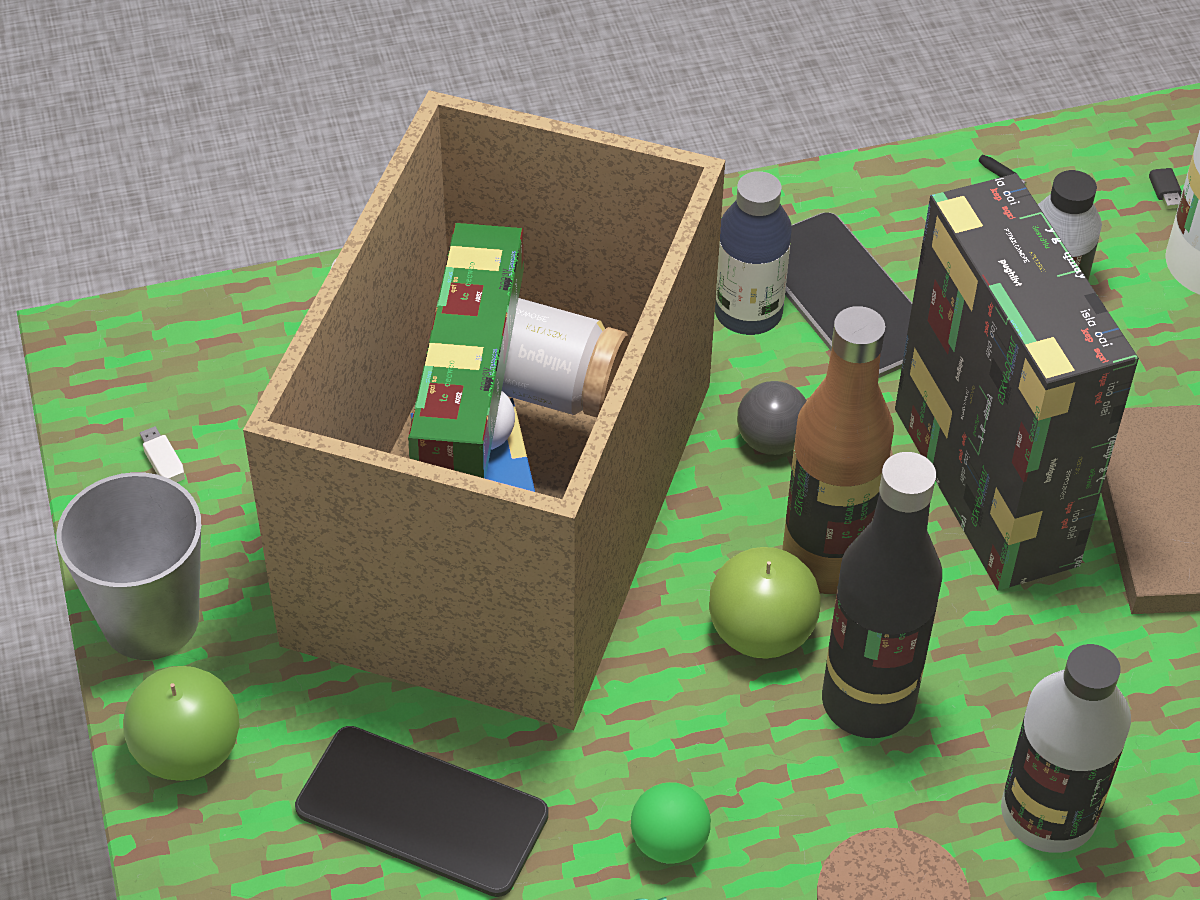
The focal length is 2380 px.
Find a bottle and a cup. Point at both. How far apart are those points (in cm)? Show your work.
Bottle: pixel (1067, 752), depth ≈ 136.1 cm
Cup: pixel (135, 548), depth ≈ 153.9 cm
Gap in the image plane ≈ 57.7 cm
Depth gap = 153.9 − 136.1 = 17.8 cm
Distance = √(gap in the image plane² + depth gap²) = √(57.7² + 17.8²) = 60.4 cm
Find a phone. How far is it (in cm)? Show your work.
Location: (423, 810)
Opposite edges: (316, 766), (529, 852)
Span in the image = √((529 − 316)² + (852 − 766)²) = 230 px
Real span ≈ 14.5 cm
Distance from the camera = focal length × real span ÷ span in the image = 2380 × 14.5 ÷ 230 = 150.0 cm
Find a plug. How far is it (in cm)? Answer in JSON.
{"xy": [162, 455], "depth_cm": 162.1}
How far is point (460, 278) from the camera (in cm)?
150.0
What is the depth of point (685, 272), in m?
1.47
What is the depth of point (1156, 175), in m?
1.80
